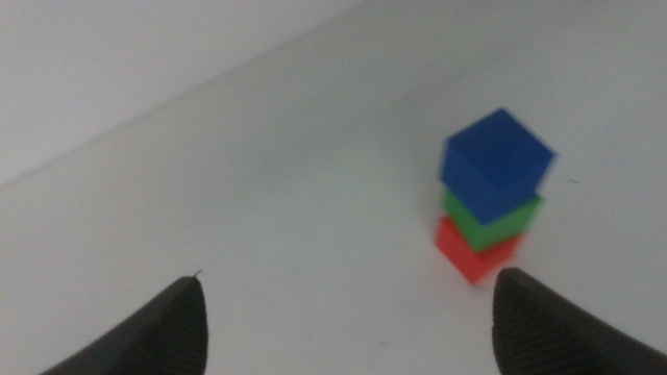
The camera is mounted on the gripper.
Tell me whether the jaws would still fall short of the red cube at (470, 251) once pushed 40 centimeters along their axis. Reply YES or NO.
NO
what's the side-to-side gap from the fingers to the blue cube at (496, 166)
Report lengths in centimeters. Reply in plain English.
The left/right displacement of the blue cube at (496, 166) relative to the tool tip is 10.5 centimeters right.
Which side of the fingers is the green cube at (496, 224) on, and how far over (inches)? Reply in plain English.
In the left-right direction, the green cube at (496, 224) is displaced from the claw by 4.6 inches right.
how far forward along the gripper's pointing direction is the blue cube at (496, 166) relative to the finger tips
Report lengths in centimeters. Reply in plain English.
The remaining forward travel before the fingers are even with the blue cube at (496, 166) is 19.8 centimeters.
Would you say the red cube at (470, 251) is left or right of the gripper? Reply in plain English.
In this image, the red cube at (470, 251) sits on the gripper's right.
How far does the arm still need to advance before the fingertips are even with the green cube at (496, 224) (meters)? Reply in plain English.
The approach-axis offset between the TCP and the green cube at (496, 224) is 0.216 meters.
